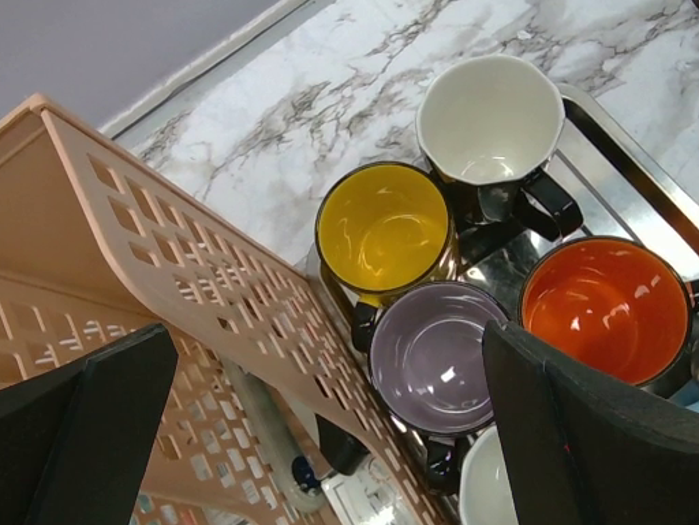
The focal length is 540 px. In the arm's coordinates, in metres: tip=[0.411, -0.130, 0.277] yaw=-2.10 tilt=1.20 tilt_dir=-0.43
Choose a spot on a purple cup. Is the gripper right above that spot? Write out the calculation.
Purple cup: pixel (425, 352)
Spot straight below the gripper: (428, 395)
Offset right in the image ~ -0.001 m
Offset up in the image ~ 0.032 m
Image right, in the arm's axes = (cos(yaw), sin(yaw)) = (cos(-2.10), sin(-2.10)) = (-0.505, -0.863)
Image up, in the arm's axes = (-sin(yaw), cos(yaw)) = (0.863, -0.505)
Move = offset right * image right + offset up * image up = -0.001 * (-0.505, -0.863) + 0.032 * (0.863, -0.505) = (0.028, -0.015) m
Goal = tip + move = (0.411, -0.130) + (0.028, -0.015) = (0.439, -0.145) m
Length of the move = sqrt(0.028**2 + (-0.015)**2) = 0.032 m
Lined up (within 0.02 m)? 0.032 >= 0.02, so no
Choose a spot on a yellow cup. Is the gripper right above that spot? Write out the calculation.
Yellow cup: pixel (385, 238)
Spot straight below the gripper: (428, 395)
Offset right in the image ~ -0.027 m
Offset up in the image ~ 0.120 m
Image right, in the arm's axes = (cos(yaw), sin(yaw)) = (cos(-2.10), sin(-2.10)) = (-0.505, -0.863)
Image up, in the arm's axes = (-sin(yaw), cos(yaw)) = (0.863, -0.505)
Move = offset right * image right + offset up * image up = -0.027 * (-0.505, -0.863) + 0.120 * (0.863, -0.505) = (0.117, -0.037) m
Goal = tip + move = (0.411, -0.130) + (0.117, -0.037) = (0.528, -0.167) m
Length of the move = sqrt(0.117**2 + (-0.037)**2) = 0.123 m
Lined up (within 0.02 m)? 0.123 >= 0.02, so no
